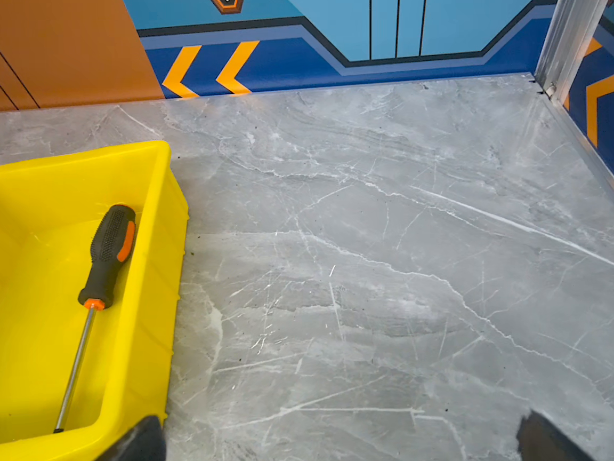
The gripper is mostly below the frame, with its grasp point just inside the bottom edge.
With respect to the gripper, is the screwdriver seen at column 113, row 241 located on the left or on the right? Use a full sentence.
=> Relative to the end effector, the screwdriver seen at column 113, row 241 falls on the left.
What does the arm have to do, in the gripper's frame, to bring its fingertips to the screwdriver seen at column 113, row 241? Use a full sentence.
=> Measured from the fingertips in the gripper's frame, the screwdriver seen at column 113, row 241 lies 20.8 centimetres to the left, 6.1 centimetres down and 21.9 centimetres forward.
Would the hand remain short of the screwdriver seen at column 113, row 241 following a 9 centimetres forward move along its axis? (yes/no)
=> yes
